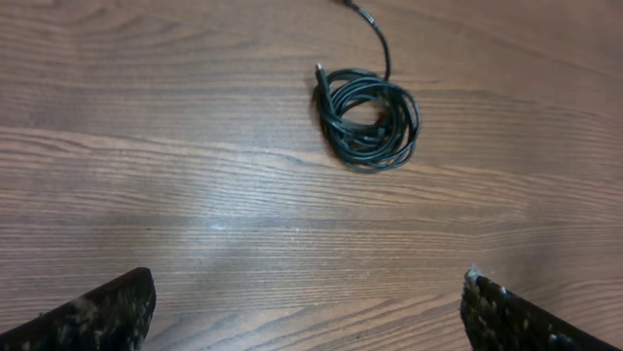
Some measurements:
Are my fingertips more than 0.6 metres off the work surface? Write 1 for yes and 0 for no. 0
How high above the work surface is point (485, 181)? 0.000 metres
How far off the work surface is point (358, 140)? 0.019 metres
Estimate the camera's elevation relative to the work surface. 0.322 metres
